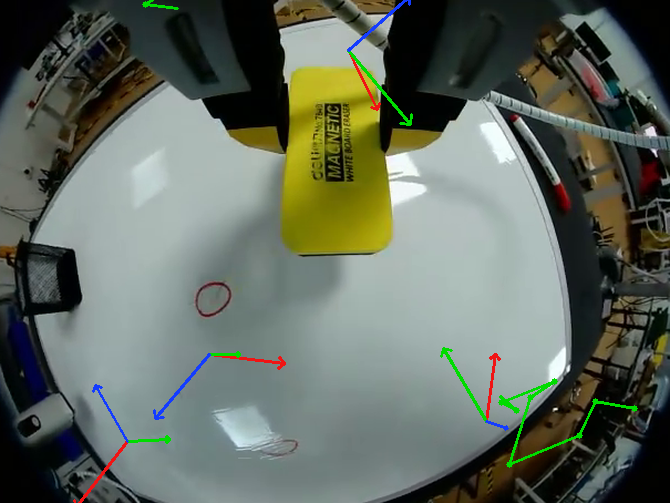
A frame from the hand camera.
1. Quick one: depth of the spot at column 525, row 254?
18.2 cm.
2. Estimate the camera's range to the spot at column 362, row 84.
9.7 cm.
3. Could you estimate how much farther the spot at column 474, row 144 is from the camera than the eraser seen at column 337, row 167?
9.3 cm.
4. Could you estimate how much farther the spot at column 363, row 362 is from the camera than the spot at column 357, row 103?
7.3 cm.
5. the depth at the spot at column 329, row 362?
16.7 cm.
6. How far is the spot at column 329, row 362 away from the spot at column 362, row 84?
18.6 cm.
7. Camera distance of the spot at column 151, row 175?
16.8 cm.
